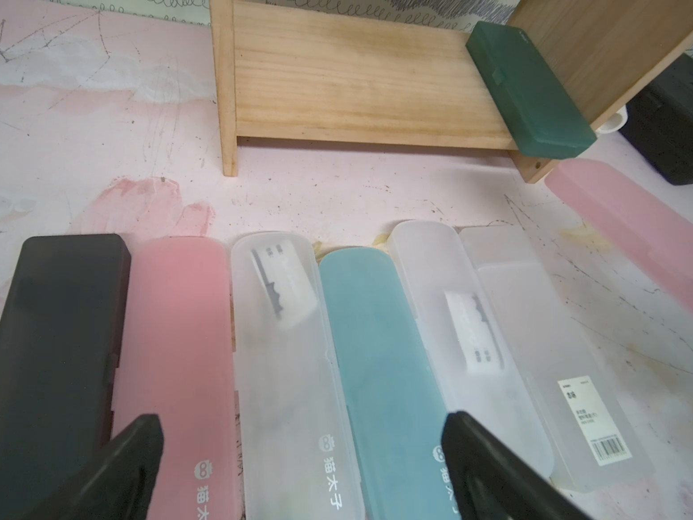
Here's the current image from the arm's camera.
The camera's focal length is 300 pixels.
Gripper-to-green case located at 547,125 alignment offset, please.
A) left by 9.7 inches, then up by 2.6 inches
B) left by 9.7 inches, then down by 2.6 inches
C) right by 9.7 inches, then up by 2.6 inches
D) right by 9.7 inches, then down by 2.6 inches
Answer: C)
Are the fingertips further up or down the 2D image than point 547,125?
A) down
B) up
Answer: A)
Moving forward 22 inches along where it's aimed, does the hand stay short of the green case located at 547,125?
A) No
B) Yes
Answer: A)
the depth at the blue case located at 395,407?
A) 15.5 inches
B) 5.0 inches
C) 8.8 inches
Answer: C)
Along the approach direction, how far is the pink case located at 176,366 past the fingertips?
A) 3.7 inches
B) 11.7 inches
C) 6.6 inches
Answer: A)
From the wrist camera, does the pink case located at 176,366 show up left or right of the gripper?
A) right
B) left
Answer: B)
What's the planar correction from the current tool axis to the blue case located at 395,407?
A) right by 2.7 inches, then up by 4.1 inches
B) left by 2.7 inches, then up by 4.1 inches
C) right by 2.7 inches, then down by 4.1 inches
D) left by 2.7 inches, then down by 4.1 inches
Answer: C)
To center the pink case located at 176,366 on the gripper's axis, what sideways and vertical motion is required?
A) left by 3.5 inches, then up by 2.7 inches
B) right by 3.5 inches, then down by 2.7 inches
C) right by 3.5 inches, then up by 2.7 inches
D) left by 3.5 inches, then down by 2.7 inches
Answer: D)
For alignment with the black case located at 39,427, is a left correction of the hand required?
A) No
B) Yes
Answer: B)
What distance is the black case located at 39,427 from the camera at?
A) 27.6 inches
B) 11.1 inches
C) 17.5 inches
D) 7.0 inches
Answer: D)
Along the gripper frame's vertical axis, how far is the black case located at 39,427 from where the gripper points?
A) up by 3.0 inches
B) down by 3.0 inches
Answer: B)
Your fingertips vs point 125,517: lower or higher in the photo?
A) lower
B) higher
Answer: B)
